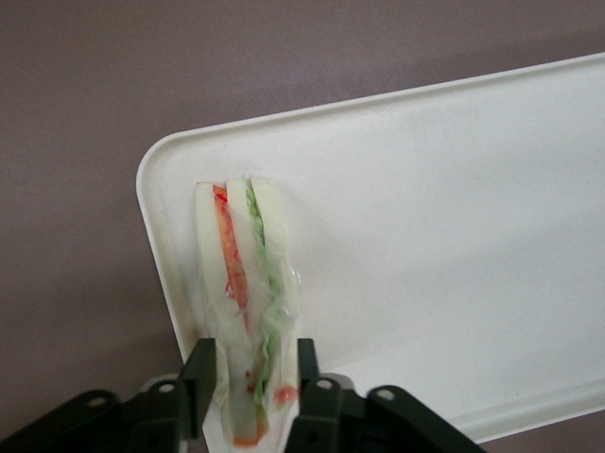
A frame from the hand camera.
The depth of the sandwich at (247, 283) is 19 centimetres.
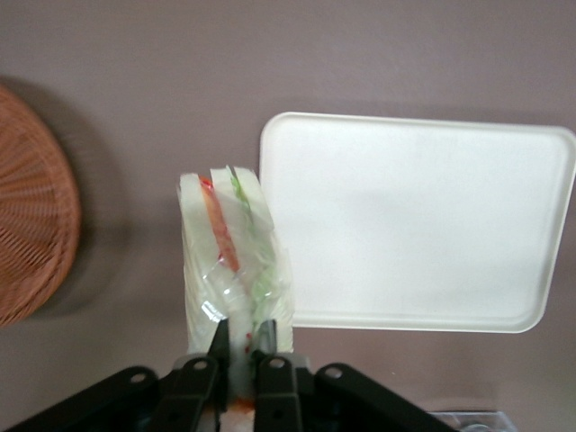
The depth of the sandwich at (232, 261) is 15 centimetres.
